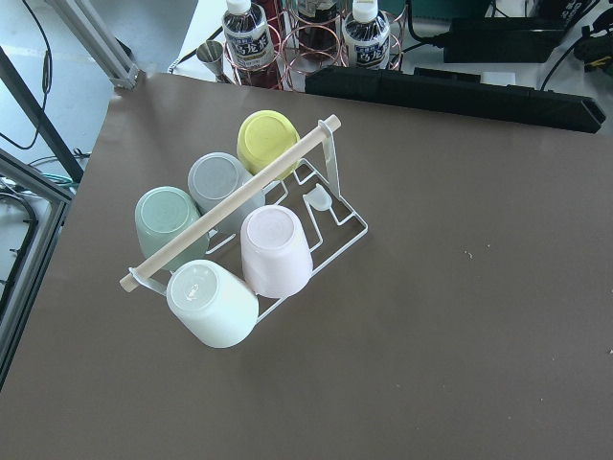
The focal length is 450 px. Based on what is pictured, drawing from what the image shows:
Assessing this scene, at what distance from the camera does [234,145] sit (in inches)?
24.42

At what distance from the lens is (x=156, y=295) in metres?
0.565

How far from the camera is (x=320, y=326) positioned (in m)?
0.535

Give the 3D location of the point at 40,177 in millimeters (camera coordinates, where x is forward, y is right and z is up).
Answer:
(1341, -803, 165)

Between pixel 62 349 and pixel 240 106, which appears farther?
pixel 240 106

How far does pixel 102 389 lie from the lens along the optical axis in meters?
0.535

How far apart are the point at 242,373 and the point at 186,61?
526 millimetres

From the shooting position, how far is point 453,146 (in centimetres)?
58.9

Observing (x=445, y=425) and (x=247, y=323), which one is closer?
(x=247, y=323)

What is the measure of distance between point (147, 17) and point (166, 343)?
170.6 centimetres

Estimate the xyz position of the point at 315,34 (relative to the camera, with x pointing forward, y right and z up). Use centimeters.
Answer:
(69.5, 1.3, 31.0)

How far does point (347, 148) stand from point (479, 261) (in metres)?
0.224

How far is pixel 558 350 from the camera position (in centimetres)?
50.2

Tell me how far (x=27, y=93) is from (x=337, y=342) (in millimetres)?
1292

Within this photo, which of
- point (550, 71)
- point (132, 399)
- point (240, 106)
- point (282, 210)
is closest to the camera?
point (282, 210)

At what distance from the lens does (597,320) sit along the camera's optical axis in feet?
1.664

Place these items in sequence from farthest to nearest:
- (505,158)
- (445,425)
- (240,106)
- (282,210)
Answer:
(240,106) → (505,158) → (445,425) → (282,210)

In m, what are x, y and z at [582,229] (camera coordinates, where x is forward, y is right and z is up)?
(0.540, 0.335, 0.004)

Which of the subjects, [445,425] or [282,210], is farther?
[445,425]

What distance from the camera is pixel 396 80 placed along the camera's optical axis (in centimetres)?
57.7

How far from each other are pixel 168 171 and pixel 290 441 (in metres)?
0.381

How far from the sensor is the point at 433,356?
1.682 feet

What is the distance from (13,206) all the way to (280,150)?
139.6cm
